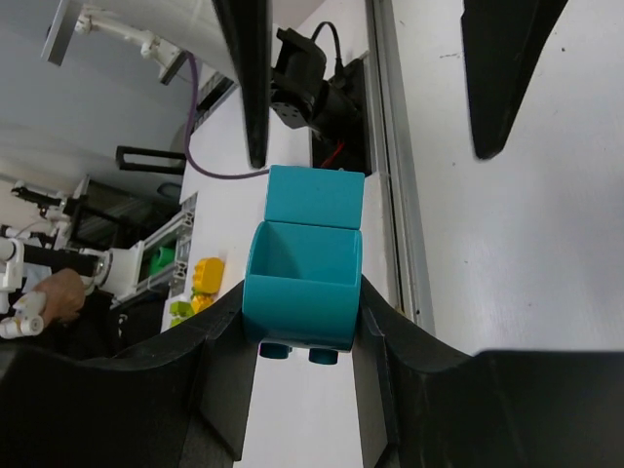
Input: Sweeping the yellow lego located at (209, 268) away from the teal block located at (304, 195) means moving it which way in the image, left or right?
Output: left
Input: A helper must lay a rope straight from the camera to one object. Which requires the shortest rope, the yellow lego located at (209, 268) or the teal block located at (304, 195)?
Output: the teal block
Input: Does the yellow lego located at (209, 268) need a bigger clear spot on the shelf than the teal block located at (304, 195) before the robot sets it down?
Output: yes
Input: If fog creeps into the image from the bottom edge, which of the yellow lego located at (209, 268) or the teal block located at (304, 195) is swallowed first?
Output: the yellow lego
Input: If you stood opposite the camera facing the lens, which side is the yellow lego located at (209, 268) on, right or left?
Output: right
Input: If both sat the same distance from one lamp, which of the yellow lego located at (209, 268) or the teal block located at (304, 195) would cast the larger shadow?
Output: the yellow lego
